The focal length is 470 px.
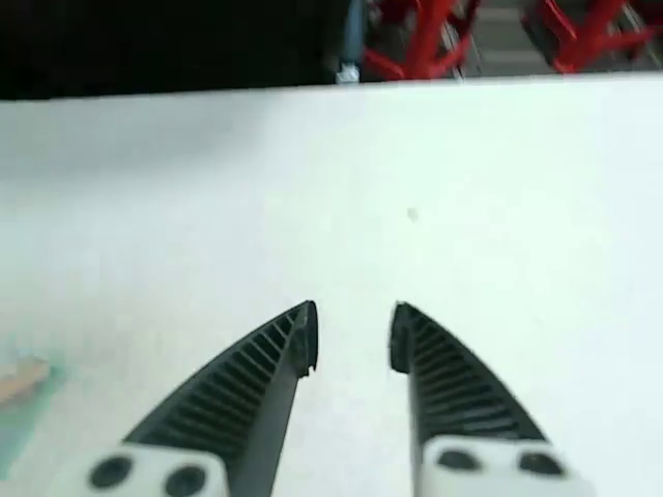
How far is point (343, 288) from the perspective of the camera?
0.397 metres

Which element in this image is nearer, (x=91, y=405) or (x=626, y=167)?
(x=91, y=405)

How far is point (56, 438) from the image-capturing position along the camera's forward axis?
32.9 cm

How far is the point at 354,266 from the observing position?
0.406 m

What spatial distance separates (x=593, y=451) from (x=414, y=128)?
326 millimetres

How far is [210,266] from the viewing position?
1.284ft

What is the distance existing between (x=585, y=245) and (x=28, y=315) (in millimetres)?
476

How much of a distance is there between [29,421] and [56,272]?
4.45 inches

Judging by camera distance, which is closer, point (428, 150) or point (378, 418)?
point (378, 418)

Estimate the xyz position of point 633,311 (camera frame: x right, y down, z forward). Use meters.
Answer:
(0.253, 0.054, 0.411)

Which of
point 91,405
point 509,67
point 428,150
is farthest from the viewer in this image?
point 509,67

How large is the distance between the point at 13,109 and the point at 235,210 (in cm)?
22.5

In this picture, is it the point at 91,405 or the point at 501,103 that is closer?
the point at 91,405

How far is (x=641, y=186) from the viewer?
474 millimetres

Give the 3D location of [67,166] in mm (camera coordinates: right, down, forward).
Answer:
(-243, -73, 411)

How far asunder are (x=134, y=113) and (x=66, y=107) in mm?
60

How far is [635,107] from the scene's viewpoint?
525 millimetres

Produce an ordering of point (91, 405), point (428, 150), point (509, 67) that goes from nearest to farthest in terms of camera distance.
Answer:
point (91, 405) → point (428, 150) → point (509, 67)

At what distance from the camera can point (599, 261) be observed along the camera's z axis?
16.86 inches

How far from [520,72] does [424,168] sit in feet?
4.071

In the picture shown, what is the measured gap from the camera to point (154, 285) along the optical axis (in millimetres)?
380

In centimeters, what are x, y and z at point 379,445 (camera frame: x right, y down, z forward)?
(2.6, 14.6, 34.8)

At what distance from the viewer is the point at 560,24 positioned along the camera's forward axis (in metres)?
1.462
